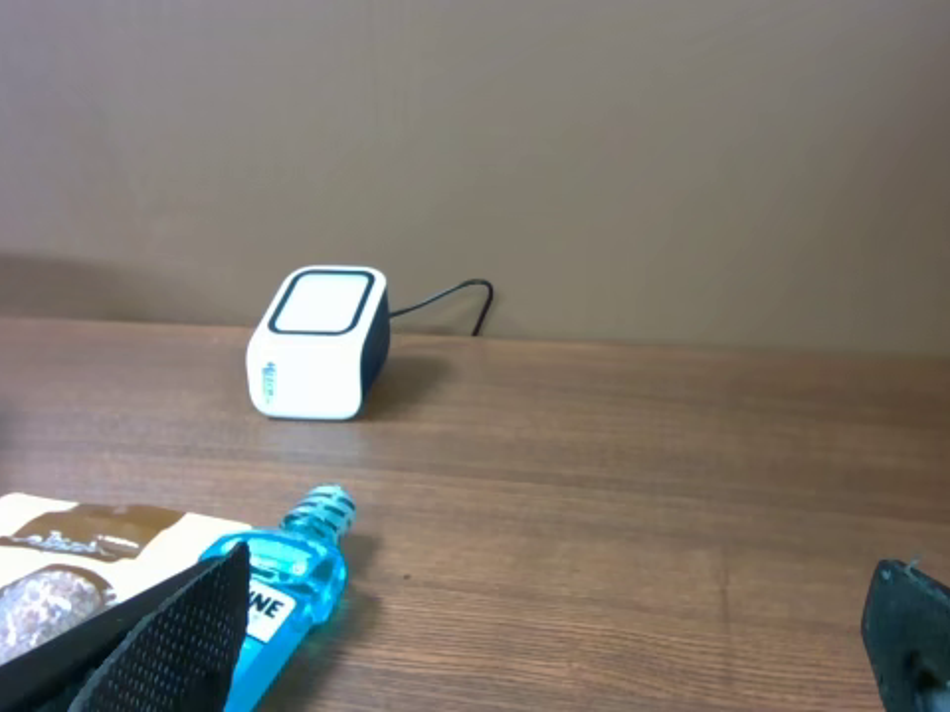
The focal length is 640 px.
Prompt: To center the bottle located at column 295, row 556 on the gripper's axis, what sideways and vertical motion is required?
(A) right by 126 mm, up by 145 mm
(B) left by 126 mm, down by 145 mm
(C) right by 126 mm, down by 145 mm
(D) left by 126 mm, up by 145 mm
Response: B

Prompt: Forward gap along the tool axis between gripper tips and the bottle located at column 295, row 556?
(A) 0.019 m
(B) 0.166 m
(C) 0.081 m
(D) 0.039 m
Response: B

